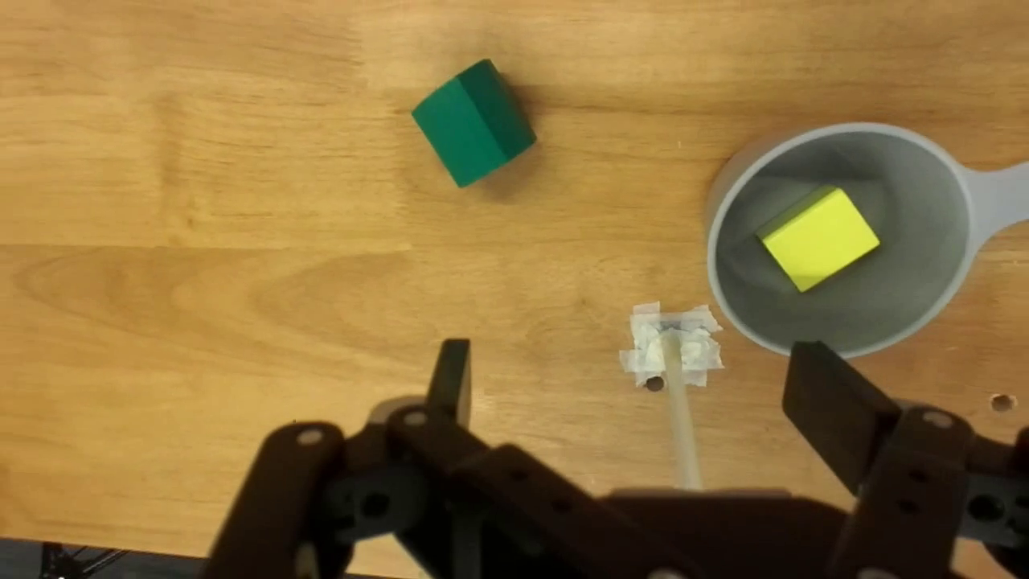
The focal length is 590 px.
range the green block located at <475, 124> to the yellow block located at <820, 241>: 13.9 cm
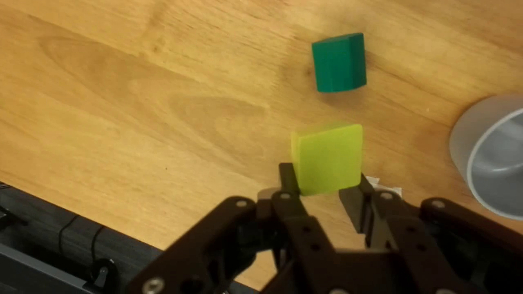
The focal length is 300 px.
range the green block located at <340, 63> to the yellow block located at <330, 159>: 10.2 cm
